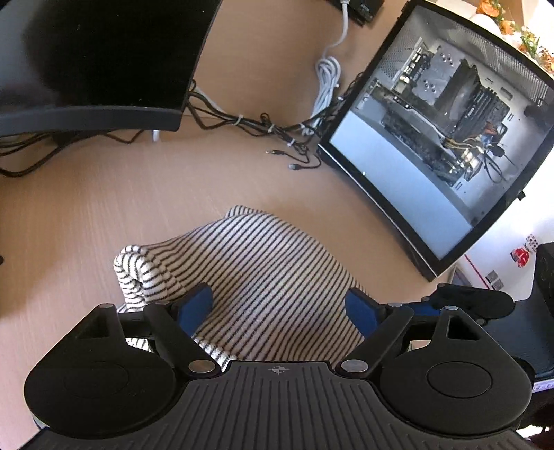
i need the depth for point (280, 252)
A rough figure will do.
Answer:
20 cm
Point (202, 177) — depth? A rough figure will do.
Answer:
31 cm
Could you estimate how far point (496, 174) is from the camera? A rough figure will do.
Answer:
28 cm
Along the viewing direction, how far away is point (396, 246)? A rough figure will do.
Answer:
42 cm
